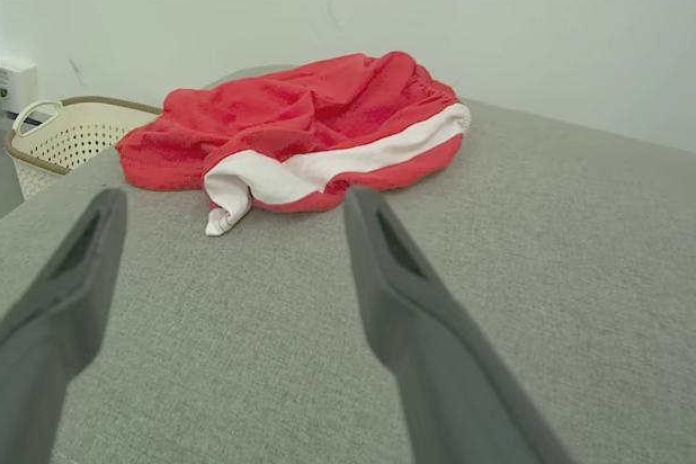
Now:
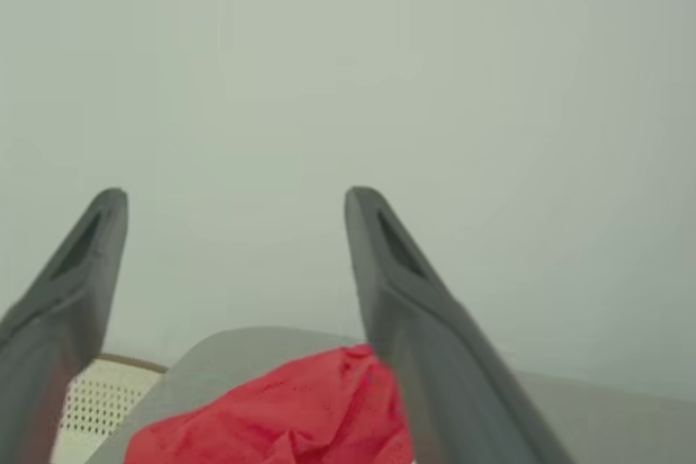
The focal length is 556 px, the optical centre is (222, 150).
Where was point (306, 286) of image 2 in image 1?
[337, 42]
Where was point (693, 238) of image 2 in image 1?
out of view
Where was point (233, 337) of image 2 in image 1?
[264, 67]
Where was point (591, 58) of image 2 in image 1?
out of view
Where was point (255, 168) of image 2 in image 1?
out of view
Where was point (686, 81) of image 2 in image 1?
out of view
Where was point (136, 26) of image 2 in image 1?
out of view
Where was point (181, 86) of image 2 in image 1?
out of view
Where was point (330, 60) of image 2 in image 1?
out of view
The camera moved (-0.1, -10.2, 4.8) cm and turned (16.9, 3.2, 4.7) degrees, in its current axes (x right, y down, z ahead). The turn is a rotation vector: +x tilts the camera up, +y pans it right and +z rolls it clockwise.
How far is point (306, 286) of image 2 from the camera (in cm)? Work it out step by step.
In image 1: (337, 42)
Lens distortion: small
Corrected for the turn = (337, 42) rotated by (-16.9, -3.2, -4.7) degrees = (301, 200)
Shift in y = 200 − 286 = -86 px
Pixels from centre = 200 − 150 = 50 px
Depth = (focal length × move down − pixels from centre × move ahead) / shift = (556 × (-10.2) − 50 × 4.8) / (-86) = (-5671.2 − 240) / (-86) = -5911.2 / (-86) = 68.7 cm
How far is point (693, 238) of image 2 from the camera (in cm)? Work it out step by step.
In image 1: out of view, so can't triangulate
Depth ≈ 52.8 cm
